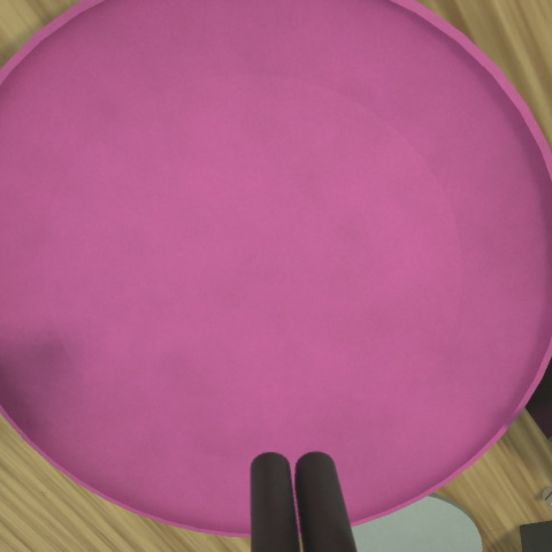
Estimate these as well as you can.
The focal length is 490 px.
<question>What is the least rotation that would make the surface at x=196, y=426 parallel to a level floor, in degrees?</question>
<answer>~0 degrees.</answer>
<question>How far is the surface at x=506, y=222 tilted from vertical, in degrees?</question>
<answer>~66 degrees.</answer>
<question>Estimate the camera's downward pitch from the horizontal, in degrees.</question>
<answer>~67 degrees.</answer>
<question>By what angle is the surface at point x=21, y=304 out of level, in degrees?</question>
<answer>~20 degrees.</answer>
